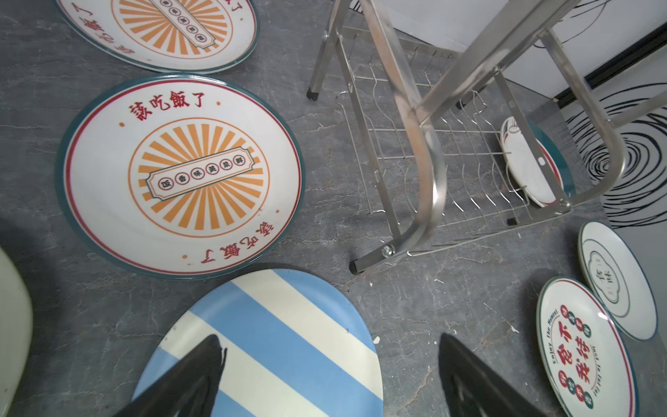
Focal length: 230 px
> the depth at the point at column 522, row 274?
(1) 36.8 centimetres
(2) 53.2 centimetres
1
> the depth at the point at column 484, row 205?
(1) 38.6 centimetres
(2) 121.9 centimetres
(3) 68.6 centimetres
1
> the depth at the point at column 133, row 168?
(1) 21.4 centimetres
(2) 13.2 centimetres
1
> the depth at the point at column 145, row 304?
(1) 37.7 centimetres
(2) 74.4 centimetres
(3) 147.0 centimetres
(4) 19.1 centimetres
4
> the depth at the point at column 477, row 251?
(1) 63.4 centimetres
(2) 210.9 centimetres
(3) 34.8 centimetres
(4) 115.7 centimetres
3
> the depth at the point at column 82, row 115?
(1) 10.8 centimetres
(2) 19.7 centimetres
2
